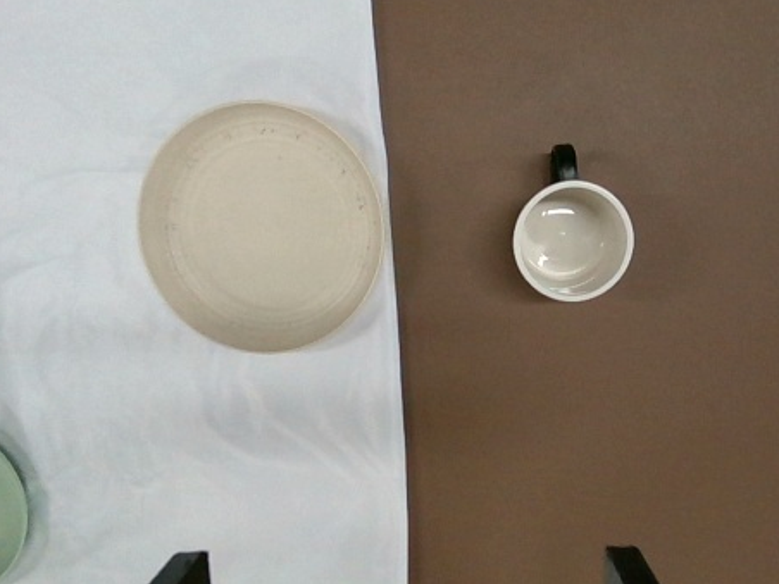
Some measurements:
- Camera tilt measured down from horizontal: 79 deg
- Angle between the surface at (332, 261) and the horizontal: 2 deg
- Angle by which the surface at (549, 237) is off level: 2 deg
